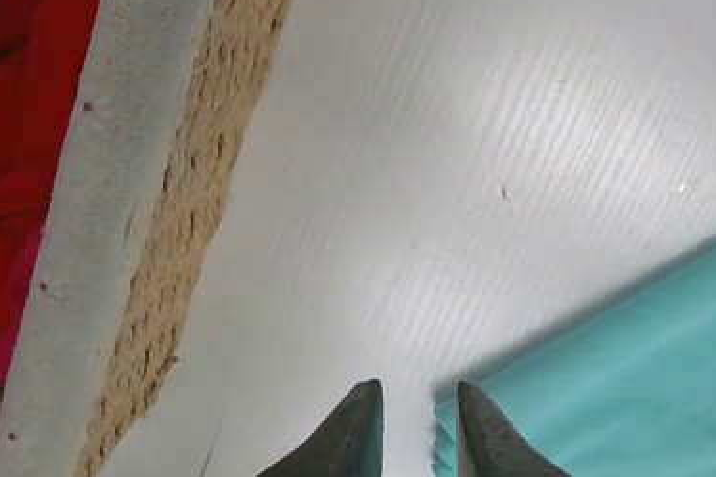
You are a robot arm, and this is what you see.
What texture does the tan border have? A coarse, woven texture
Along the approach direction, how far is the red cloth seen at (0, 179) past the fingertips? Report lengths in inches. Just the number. 4.2
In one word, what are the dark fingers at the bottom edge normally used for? Gripping
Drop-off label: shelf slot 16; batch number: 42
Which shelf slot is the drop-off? The drop-off is shelf slot 16.
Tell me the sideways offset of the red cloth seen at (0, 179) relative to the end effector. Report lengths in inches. 5.5 left
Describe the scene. A glossy white surface fills the middle of the view, with a folded teal cloth at the lower right. On the left is a fabric-lined edge with a tan woven border and red material inside it. Two dark gripper fingers show at the bottom.
